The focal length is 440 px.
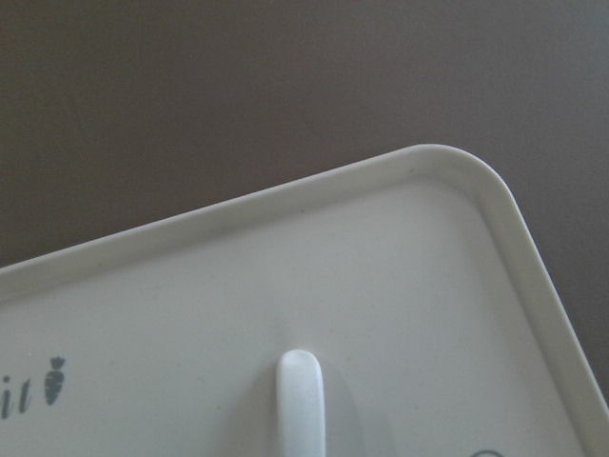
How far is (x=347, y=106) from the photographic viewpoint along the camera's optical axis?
8.03 inches

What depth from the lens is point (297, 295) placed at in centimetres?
18.1

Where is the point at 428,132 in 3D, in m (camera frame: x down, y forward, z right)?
(-0.045, 0.202, 0.057)

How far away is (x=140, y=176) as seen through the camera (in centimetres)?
19.2

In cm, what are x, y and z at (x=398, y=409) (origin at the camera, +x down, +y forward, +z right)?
(7.0, 17.2, 3.6)

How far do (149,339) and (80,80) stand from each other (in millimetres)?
122

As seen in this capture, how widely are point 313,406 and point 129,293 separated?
85 mm

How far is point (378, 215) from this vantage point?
0.19m

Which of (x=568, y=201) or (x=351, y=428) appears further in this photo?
(x=568, y=201)

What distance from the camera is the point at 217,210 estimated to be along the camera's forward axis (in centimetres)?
18.1

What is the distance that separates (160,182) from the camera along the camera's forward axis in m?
0.19

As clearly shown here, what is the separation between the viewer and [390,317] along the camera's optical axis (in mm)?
180

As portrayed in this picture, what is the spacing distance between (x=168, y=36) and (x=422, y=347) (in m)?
0.18

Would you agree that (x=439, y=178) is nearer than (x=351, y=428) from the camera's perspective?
No

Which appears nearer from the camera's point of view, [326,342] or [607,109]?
[326,342]

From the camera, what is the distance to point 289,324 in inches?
7.01

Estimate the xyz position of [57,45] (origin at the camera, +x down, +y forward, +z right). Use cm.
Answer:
(-8.6, 20.5, -11.5)

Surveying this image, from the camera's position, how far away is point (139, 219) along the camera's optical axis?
0.614 feet

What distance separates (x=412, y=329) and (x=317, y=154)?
0.280 feet

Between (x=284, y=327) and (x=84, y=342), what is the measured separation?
0.256ft

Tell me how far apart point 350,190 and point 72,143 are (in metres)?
0.12
